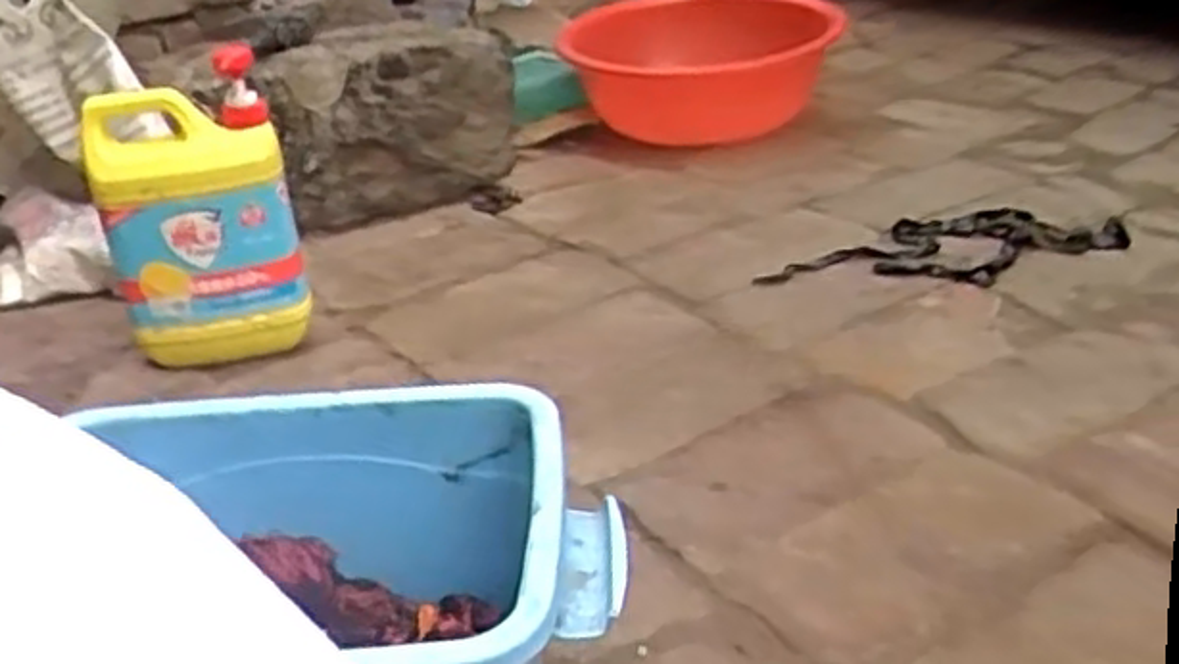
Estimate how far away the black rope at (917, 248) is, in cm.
106.7
